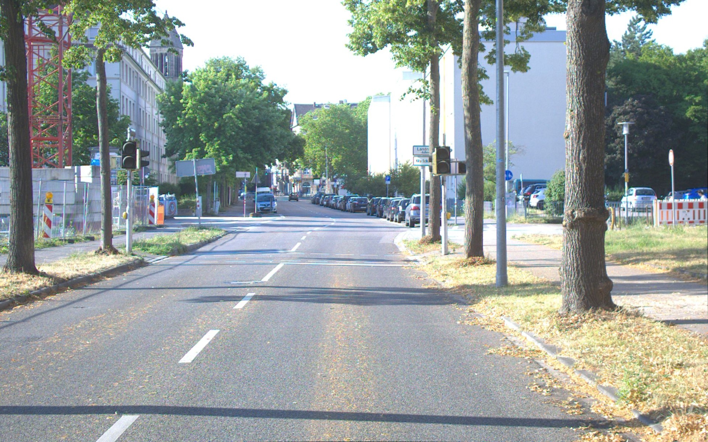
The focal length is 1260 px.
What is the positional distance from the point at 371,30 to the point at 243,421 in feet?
105

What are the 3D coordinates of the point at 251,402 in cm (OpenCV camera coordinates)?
(-76, 141, 963)

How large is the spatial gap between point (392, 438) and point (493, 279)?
15415 mm

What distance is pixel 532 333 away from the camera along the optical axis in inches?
562

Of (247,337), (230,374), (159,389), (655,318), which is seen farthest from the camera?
(655,318)

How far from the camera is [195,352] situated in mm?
12667

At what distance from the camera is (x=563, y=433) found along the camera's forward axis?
8484 mm

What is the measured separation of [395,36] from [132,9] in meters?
12.5

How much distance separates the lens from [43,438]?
810 cm

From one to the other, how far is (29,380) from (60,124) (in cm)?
5983

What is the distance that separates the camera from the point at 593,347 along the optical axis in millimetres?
12449

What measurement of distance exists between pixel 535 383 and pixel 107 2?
52.1 feet

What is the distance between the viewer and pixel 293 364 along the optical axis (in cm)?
1180

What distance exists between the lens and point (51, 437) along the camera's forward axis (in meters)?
8.16

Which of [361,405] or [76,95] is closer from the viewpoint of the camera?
[361,405]

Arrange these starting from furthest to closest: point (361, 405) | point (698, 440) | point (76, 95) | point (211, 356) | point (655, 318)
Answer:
point (76, 95)
point (655, 318)
point (211, 356)
point (361, 405)
point (698, 440)

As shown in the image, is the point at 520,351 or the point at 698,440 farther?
the point at 520,351

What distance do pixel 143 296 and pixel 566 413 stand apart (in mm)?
12347

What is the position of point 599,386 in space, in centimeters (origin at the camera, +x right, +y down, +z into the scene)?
(203, 138, 1036)

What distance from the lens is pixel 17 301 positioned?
18.8m

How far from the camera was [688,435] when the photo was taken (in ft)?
25.8

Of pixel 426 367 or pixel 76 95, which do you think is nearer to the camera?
pixel 426 367

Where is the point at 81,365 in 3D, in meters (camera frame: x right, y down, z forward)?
(-2.53, 1.39, 11.81)
